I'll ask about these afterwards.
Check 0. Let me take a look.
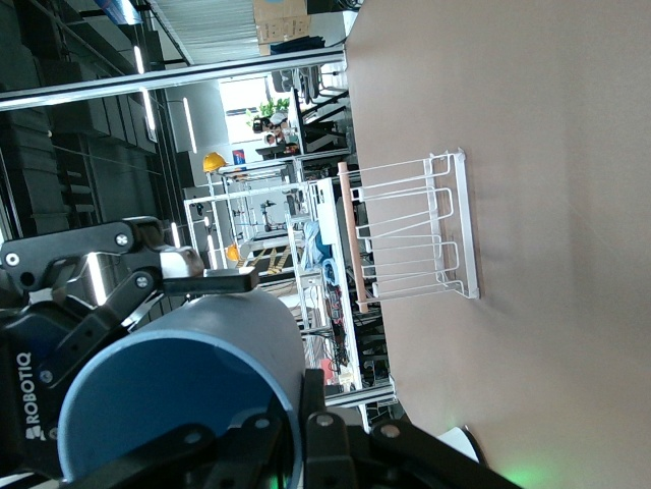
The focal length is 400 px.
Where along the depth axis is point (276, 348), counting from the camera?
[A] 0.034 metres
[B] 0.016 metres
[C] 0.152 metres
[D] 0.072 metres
C

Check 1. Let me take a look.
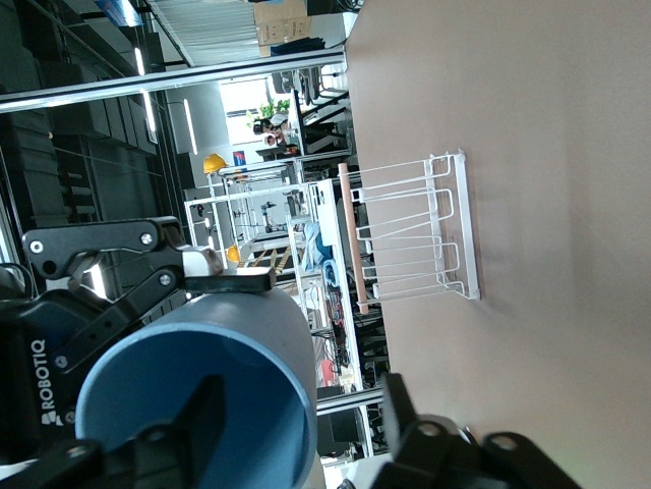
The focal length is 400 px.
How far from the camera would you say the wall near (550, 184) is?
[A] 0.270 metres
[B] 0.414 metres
B

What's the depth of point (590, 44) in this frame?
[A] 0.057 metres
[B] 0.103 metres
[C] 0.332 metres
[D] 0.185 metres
C

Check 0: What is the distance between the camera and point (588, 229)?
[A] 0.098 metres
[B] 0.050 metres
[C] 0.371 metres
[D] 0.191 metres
C

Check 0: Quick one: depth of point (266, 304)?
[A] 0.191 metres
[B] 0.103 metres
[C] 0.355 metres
A

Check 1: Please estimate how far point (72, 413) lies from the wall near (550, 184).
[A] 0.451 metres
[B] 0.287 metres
A

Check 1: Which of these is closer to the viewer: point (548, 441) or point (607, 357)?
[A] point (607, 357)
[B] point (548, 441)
A

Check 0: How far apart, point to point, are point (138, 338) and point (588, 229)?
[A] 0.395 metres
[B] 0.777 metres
A

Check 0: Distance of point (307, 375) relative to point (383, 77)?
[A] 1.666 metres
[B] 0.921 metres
B

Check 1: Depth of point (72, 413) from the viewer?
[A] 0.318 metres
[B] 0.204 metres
B

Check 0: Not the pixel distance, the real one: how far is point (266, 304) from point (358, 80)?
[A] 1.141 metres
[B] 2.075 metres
A

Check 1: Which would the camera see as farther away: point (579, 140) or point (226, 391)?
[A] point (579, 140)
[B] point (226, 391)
A

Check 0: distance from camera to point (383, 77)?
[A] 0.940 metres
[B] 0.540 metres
A

